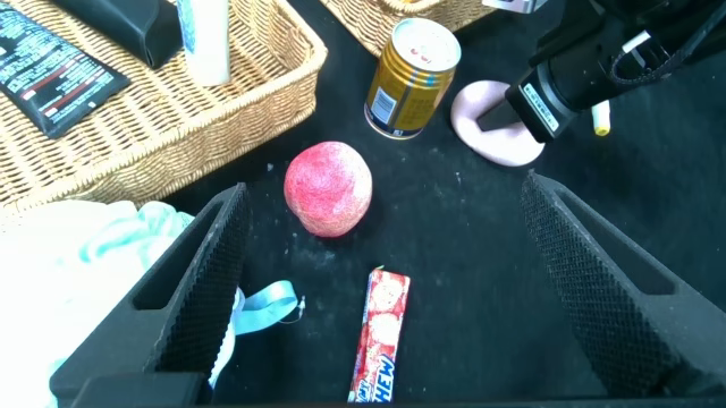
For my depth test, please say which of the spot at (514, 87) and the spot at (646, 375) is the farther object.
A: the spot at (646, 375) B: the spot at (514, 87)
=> B
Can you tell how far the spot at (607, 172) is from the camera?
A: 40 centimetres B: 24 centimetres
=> A
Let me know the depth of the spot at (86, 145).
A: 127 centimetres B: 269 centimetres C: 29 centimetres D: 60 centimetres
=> C
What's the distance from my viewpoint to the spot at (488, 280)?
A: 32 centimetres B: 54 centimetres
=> A
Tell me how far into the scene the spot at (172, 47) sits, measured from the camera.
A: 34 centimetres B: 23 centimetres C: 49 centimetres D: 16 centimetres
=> A
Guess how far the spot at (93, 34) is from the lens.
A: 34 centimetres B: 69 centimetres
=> A
